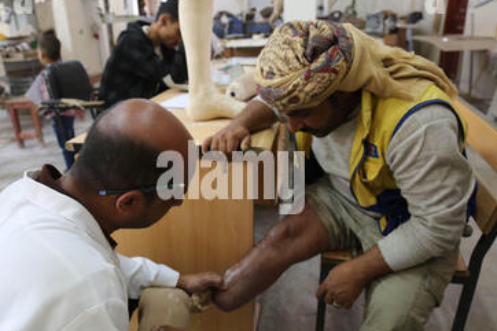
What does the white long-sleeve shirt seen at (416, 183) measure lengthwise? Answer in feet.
Looks like 1.9ft.

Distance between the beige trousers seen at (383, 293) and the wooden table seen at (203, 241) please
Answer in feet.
roughly 2.0ft

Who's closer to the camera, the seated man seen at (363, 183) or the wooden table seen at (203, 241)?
The seated man is nearer the lens.

